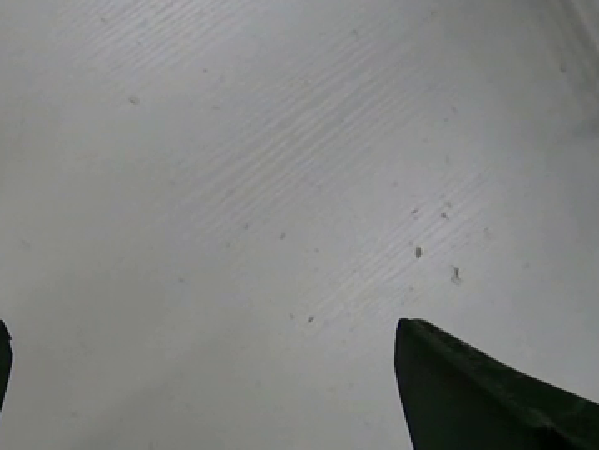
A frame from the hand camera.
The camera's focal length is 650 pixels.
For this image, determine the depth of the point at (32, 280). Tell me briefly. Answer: The camera sees the point at (32, 280) at a depth of 0.308 meters.
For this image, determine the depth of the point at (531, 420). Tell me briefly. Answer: The camera sees the point at (531, 420) at a depth of 0.087 meters.
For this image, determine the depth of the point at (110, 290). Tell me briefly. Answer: The camera sees the point at (110, 290) at a depth of 0.320 meters.
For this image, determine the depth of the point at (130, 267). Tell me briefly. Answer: The camera sees the point at (130, 267) at a depth of 0.321 meters.
